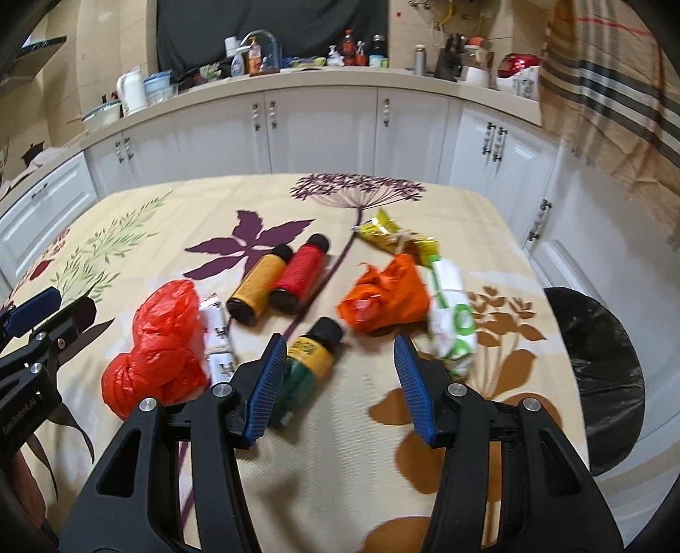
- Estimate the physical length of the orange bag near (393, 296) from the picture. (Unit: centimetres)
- 5.3 centimetres
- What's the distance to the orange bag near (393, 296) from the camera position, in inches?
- 5.8 inches
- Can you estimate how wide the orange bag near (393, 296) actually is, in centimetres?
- 3.8 centimetres
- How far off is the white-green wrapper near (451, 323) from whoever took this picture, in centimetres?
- 13.0 centimetres
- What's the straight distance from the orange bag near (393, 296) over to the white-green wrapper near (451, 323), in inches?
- 1.4 inches
